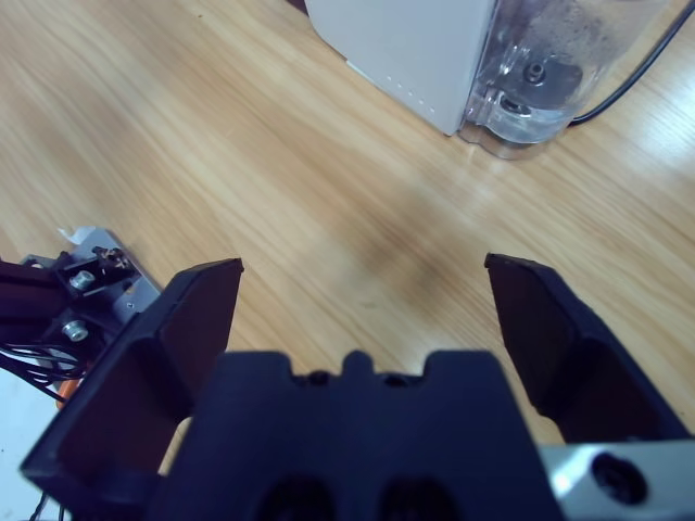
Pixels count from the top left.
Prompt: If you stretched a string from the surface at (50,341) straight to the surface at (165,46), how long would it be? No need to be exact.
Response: 305 mm

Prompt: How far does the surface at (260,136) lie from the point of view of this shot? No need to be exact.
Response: 298 mm

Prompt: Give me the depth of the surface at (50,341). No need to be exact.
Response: 240 mm

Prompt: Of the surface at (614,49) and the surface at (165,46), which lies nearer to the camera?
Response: the surface at (614,49)

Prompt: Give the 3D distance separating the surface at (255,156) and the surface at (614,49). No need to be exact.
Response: 262 mm

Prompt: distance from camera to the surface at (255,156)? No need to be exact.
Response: 296 mm

